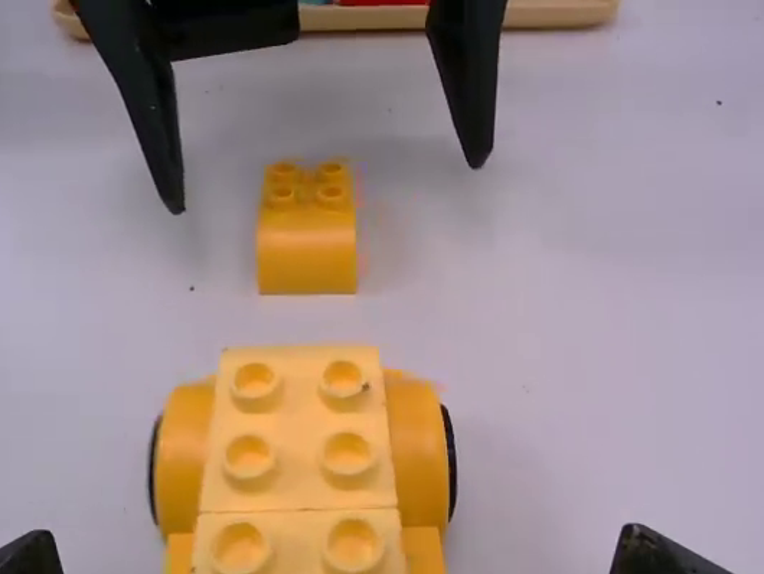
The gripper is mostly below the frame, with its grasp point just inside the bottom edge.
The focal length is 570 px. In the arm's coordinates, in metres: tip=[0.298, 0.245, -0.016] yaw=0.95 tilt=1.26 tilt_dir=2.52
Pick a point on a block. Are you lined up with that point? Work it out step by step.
Block: at (307, 241)
Going straight down, the gripper lands at: (338, 560)
Offset right in the picture ≈ -0.010 m
Offset up in the picture ≈ 0.106 m
Picture right, in the arm's axes = (cos(yaw), sin(yaw)) = (cos(0.95), sin(0.95)) = (0.582, 0.813)
Picture up, in the arm's axes = (-sin(yaw), cos(yaw)) = (-0.813, 0.582)
Move = offset right × picture right + offset up × picture up = -0.010 × (0.582, 0.813) + 0.106 × (-0.813, 0.582) = (-0.092, 0.054) m
Target = tip + move = (0.298, 0.245) + (-0.092, 0.054) = (0.206, 0.299) m
Distance to move = √((-0.092)² + 0.054²) = 0.107 m
Lined up (within 0.02 m)? 0.107 ≥ 0.02, so no
